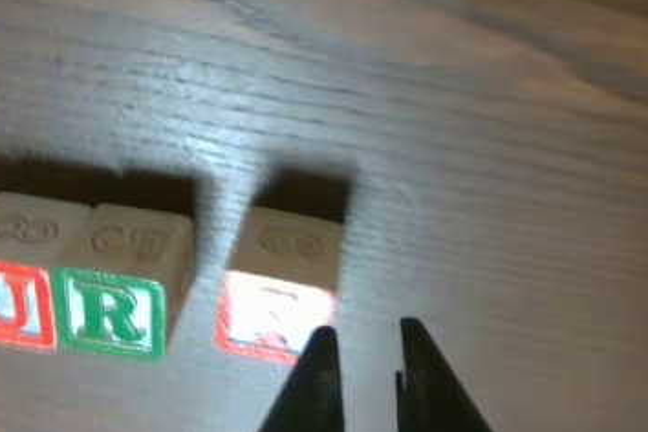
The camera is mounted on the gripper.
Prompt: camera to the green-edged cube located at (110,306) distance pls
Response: 15.8 cm.

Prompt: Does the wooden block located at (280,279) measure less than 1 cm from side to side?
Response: No.

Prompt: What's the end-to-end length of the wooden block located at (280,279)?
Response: 4.1 cm.

